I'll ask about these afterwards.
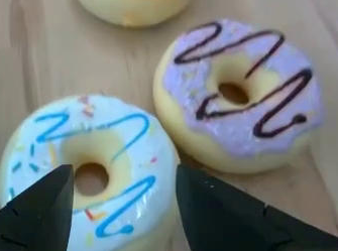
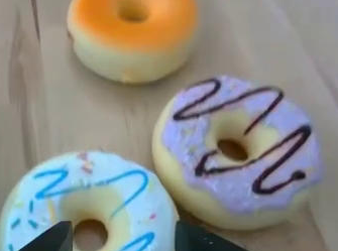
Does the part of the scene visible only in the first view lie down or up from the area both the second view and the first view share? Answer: down
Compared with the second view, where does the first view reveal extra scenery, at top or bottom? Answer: bottom
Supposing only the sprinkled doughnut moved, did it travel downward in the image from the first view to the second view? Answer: yes
